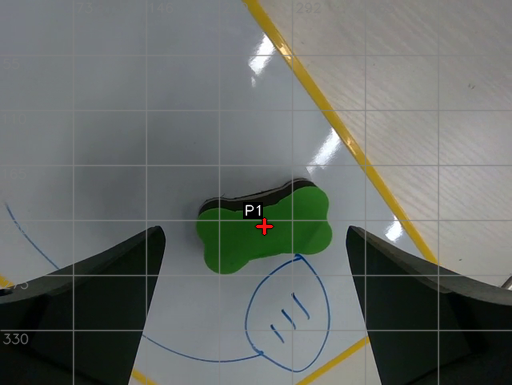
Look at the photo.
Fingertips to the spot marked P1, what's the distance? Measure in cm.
2.5 cm.
